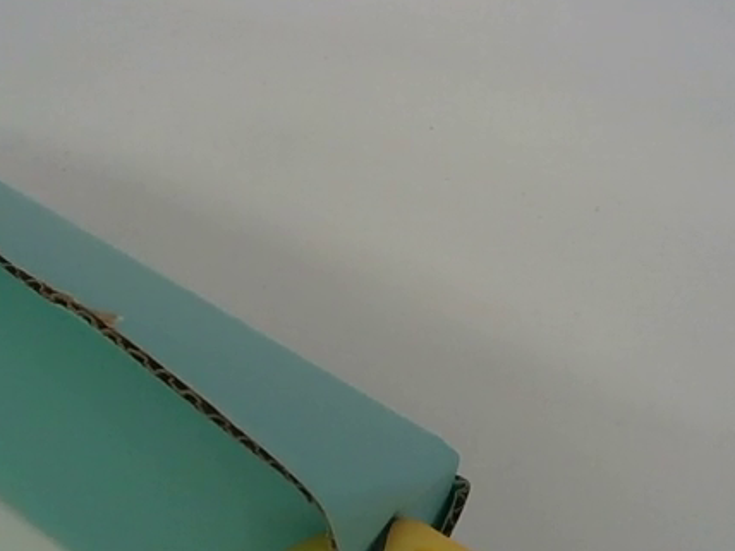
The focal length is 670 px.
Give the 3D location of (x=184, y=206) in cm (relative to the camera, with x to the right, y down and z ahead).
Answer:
(-7.4, -2.8, 27.2)

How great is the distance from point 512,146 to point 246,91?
0.404ft

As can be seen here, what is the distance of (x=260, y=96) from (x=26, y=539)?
0.21 metres

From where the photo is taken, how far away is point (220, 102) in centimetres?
30.9

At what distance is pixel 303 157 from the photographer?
0.948ft

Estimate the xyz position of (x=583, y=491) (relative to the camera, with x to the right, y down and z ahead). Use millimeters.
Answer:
(67, 68, 206)

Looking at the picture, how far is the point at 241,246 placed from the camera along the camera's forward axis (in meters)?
0.26

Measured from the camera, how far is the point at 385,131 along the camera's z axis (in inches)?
11.75

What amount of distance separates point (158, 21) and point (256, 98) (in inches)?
3.13

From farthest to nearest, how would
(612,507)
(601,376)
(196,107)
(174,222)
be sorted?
(196,107) → (174,222) → (601,376) → (612,507)

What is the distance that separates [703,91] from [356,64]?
16.2 centimetres

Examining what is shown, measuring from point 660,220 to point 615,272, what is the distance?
1.36 inches

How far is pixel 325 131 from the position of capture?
0.978 ft

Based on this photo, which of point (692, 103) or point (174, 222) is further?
point (692, 103)

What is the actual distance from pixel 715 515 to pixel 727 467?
0.02 metres

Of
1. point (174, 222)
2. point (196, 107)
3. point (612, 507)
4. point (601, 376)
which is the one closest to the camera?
point (612, 507)

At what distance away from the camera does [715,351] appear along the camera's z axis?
23.6cm

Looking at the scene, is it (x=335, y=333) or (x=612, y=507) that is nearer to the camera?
(x=612, y=507)

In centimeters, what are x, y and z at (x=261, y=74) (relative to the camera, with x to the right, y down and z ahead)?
(-5.0, -9.4, 32.0)

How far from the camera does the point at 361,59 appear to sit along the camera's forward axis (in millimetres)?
328

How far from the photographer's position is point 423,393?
0.737 ft

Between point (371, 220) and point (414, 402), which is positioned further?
point (371, 220)

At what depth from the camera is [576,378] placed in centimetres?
22.9
